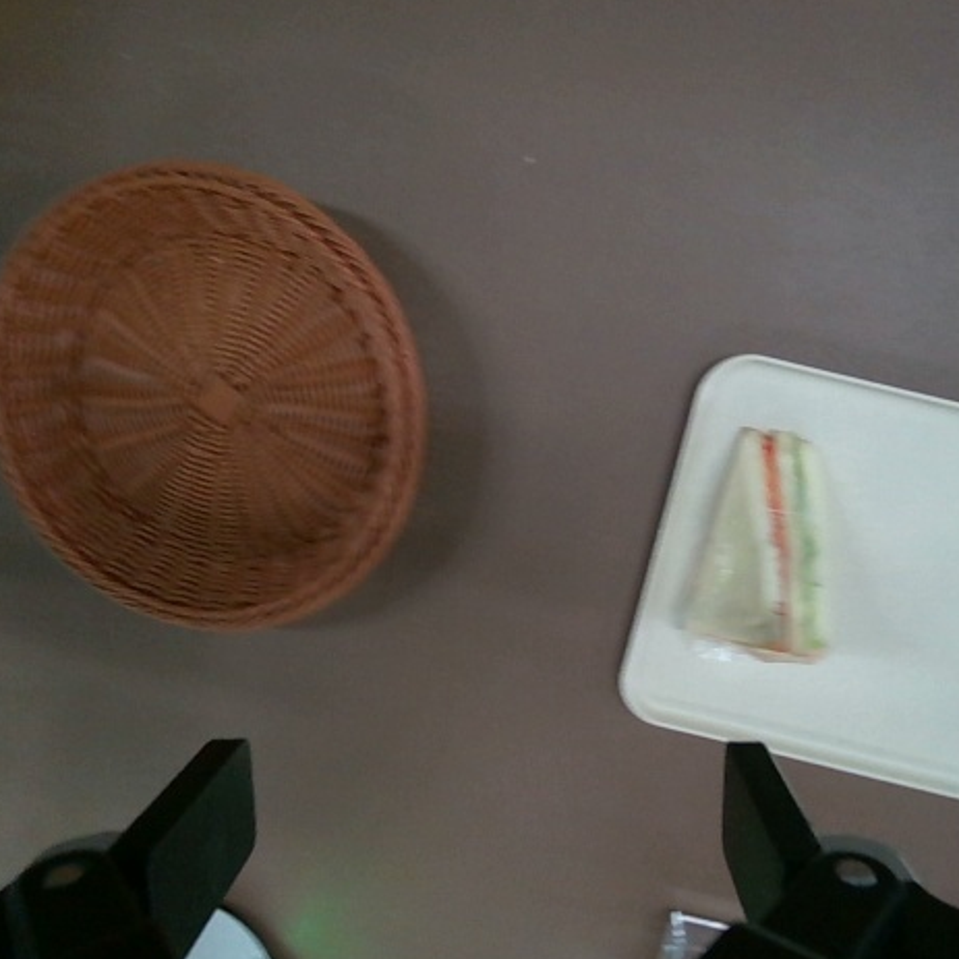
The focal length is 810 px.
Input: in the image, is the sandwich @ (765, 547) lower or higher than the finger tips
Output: In the image, the sandwich @ (765, 547) appears higher than the finger tips.
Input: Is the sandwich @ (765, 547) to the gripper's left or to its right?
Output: I'm going with right.
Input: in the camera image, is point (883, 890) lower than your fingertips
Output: Yes.
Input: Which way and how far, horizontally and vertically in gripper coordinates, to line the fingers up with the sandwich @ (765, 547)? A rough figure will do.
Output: You'd move 15 centimetres to the right and 5 centimetres down.
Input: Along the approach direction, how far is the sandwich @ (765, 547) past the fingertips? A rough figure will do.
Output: 37 centimetres along the approach axis.
